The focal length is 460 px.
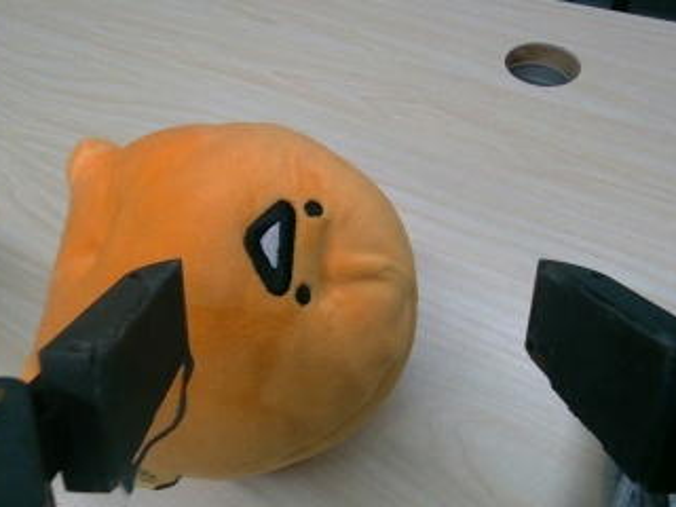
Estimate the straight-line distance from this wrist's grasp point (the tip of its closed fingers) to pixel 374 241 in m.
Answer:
0.036

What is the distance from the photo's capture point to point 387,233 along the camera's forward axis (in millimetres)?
150

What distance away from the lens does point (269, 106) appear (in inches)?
12.46

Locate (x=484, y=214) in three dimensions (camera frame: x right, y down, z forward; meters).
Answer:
(0.081, -0.022, 0.259)

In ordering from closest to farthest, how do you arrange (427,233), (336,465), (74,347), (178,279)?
1. (74,347)
2. (178,279)
3. (336,465)
4. (427,233)

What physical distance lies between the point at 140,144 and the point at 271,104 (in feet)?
0.581

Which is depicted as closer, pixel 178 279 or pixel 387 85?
pixel 178 279

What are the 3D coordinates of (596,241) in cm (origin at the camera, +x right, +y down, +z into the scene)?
(13.5, -0.6, 24.5)

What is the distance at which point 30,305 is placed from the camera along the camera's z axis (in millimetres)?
240

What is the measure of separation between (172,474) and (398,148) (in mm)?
217

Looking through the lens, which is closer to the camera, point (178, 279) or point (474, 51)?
point (178, 279)

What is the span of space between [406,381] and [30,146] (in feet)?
0.965

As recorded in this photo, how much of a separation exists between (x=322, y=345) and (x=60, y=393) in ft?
0.271

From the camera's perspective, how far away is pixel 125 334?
0.068 m

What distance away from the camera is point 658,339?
68mm

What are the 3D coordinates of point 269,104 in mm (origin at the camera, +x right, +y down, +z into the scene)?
(-48, -104, 318)

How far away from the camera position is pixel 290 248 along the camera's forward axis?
0.440 ft

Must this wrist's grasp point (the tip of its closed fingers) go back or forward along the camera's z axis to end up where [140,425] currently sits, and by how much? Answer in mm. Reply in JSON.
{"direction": "back", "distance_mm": 39}

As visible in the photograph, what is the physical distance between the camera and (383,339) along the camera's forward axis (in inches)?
5.70

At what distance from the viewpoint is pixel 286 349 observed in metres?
0.134

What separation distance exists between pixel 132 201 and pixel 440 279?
0.154 metres

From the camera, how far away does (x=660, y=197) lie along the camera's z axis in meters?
0.259

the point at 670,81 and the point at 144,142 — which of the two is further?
the point at 670,81

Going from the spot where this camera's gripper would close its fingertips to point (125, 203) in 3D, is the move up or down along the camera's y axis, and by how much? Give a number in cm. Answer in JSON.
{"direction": "up", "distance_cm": 2.2}

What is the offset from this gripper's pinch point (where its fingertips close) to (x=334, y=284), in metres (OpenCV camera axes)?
(-0.005, 0.003, 0.028)

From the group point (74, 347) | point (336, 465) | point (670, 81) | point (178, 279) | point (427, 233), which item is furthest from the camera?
point (670, 81)

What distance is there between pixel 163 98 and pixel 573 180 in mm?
278
